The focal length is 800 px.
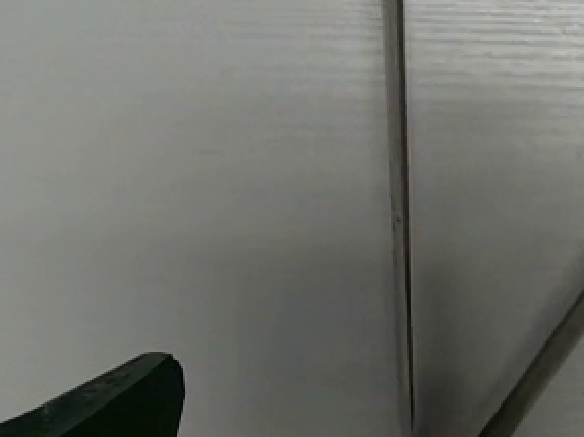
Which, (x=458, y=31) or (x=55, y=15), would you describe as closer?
(x=458, y=31)

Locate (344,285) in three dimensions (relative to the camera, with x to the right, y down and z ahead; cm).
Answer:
(1.7, 2.1, 25.1)

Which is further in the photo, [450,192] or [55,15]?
[55,15]

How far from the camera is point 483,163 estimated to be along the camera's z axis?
23.5 cm

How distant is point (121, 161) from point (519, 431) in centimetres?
15.2

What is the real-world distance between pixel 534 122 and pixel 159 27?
114mm

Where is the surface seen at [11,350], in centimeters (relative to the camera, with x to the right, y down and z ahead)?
(-9.3, 4.5, 28.1)

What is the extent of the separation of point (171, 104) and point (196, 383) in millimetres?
90

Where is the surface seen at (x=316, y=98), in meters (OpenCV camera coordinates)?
(0.008, -0.035, 0.243)

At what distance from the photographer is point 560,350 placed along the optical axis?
0.778ft

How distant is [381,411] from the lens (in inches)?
10.03

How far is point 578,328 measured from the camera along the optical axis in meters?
0.235

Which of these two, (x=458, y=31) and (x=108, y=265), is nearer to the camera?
(x=458, y=31)

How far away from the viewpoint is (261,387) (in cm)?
26.3

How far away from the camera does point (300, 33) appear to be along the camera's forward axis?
241 mm

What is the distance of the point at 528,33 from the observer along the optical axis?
0.741ft

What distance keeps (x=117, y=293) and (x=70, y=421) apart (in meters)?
0.158

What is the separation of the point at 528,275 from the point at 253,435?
0.106 meters

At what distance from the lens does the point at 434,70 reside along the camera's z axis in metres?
0.234

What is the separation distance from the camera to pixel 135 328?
26.9 cm

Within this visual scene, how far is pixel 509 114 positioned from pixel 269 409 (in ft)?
0.400
